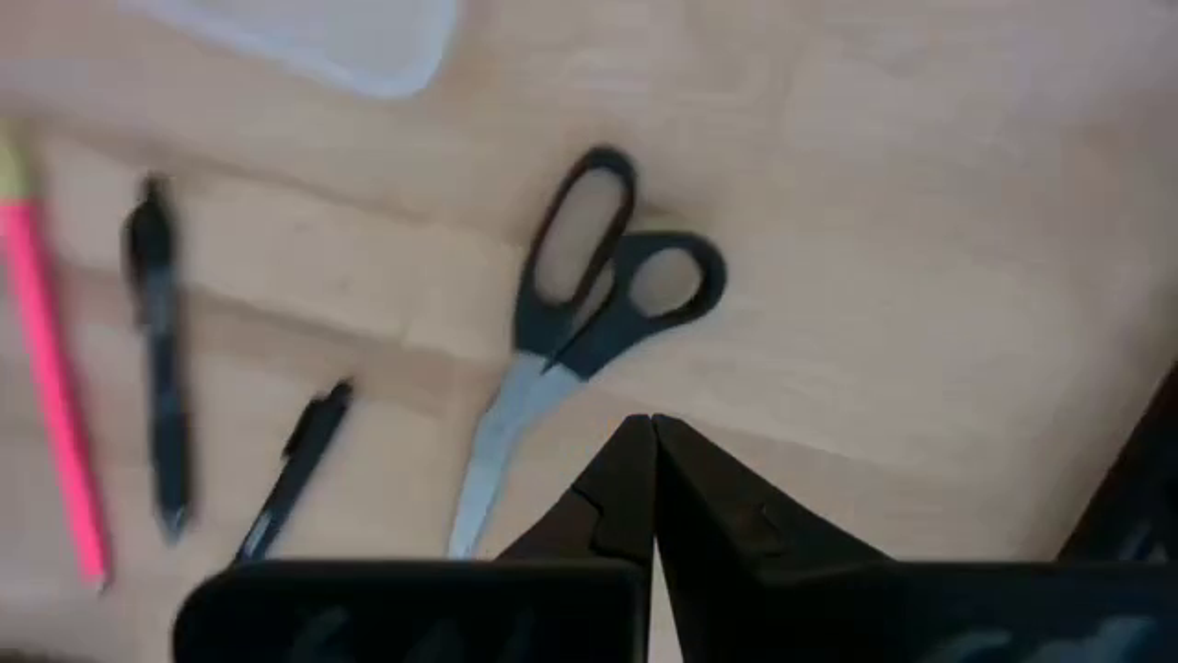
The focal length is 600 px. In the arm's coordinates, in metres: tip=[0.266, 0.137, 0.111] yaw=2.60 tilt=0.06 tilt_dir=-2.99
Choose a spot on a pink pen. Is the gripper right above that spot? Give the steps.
Pink pen: pixel (19, 205)
Where the gripper would land: (607, 289)
Gap right in the image ~ -0.198 m
Gap up in the image ~ 0.030 m
Image right, in the arm's axes = (cos(yaw), sin(yaw)) = (cos(2.60), sin(2.60)) = (-0.857, 0.516)
Image up, in the arm's axes = (-sin(yaw), cos(yaw)) = (-0.516, -0.857)
Move = gap right * image right + gap up * image up = -0.198 * (-0.857, 0.516) + 0.030 * (-0.516, -0.857) = (0.154, -0.128) m
Target = tip + move = (0.266, 0.137) + (0.154, -0.128) = (0.420, 0.009) m
Length of the move = sqrt(0.154**2 + (-0.128)**2) = 0.200 m
Lined up (within 0.02 m)? 0.200 >= 0.02, so no
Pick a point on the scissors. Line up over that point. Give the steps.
Scissors: pixel (565, 350)
Where the gripper would land: (607, 289)
Gap right in the image ~ -0.015 m
Gap up in the image ~ -0.023 m
Image right, in the arm's axes = (cos(yaw), sin(yaw)) = (cos(2.60), sin(2.60)) = (-0.857, 0.516)
Image up, in the arm's axes = (-sin(yaw), cos(yaw)) = (-0.516, -0.857)
Move = gap right * image right + gap up * image up = -0.015 * (-0.857, 0.516) + (-0.023) * (-0.516, -0.857) = (0.025, 0.012) m
Target = tip + move = (0.266, 0.137) + (0.025, 0.012) = (0.291, 0.149) m
Length of the move = sqrt(0.025**2 + 0.012**2) = 0.028 m
Lined up before moving (within 0.02 m)? 0.028 >= 0.02, so no
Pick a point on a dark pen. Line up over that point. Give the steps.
Dark pen: pixel (150, 231)
Where the gripper would land: (607, 289)
Gap right in the image ~ -0.156 m
Gap up in the image ~ 0.022 m
Image right, in the arm's axes = (cos(yaw), sin(yaw)) = (cos(2.60), sin(2.60)) = (-0.857, 0.516)
Image up, in the arm's axes = (-sin(yaw), cos(yaw)) = (-0.516, -0.857)
Move = gap right * image right + gap up * image up = -0.156 * (-0.857, 0.516) + 0.022 * (-0.516, -0.857) = (0.122, -0.099) m
Target = tip + move = (0.266, 0.137) + (0.122, -0.099) = (0.388, 0.038) m
Length of the move = sqrt(0.122**2 + (-0.099)**2) = 0.157 m
Lined up before moving (within 0.02 m)? 0.157 >= 0.02, so no
